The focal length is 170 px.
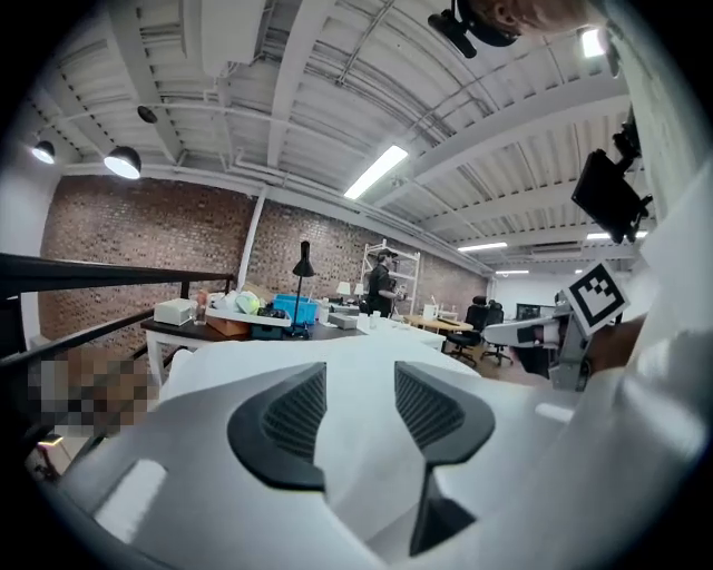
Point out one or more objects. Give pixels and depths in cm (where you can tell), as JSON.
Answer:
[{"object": "blue box", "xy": [292, 308]}, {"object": "person", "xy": [382, 284], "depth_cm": 207.9}, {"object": "white pillowcase", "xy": [353, 367]}]

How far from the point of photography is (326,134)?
1781 mm

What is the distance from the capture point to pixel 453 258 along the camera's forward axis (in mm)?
4868

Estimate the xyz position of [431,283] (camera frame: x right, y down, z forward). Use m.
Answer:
(1.933, 0.072, 4.432)

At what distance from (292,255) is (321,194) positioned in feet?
3.825

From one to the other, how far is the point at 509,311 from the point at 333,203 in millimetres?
5853

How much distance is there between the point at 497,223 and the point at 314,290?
420.5cm

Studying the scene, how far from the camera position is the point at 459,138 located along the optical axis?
1416mm

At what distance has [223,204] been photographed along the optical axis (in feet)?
7.189

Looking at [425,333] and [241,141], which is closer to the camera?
[425,333]

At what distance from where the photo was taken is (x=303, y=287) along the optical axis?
2863mm

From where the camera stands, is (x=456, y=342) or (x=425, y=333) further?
(x=456, y=342)

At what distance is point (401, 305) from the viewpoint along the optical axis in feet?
12.525

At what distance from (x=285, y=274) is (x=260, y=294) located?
179.2 cm

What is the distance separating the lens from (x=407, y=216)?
12.535ft

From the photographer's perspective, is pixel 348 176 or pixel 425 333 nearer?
pixel 425 333

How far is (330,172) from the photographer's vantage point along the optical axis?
2579 mm

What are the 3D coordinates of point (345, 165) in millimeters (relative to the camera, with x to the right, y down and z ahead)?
(-245, -1846, 2381)
